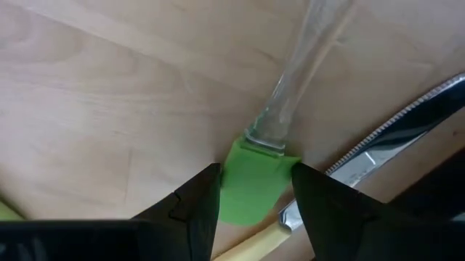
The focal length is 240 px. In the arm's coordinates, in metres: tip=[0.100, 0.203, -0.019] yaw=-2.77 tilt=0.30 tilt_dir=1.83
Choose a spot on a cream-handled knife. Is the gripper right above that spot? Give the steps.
Cream-handled knife: at (438, 104)
Where the gripper would land: (257, 172)
Error right in the image ≈ 0.055 m
Error up in the image ≈ 0.043 m
Image right, in the arm's axes = (cos(yaw), sin(yaw)) = (cos(-2.77), sin(-2.77)) = (-0.932, -0.363)
Image up, in the arm's axes = (-sin(yaw), cos(yaw)) = (0.363, -0.932)
Move = error right * image right + error up * image up = 0.055 * (-0.932, -0.363) + 0.043 * (0.363, -0.932) = (-0.036, -0.060) m
Goal = tip + move = (0.100, 0.203) + (-0.036, -0.060) = (0.064, 0.143) m
Length of the move = sqrt((-0.036)^2 + (-0.060)^2) = 0.070 m
Lined up (within 0.02 m)? 0.070 >= 0.02, so no
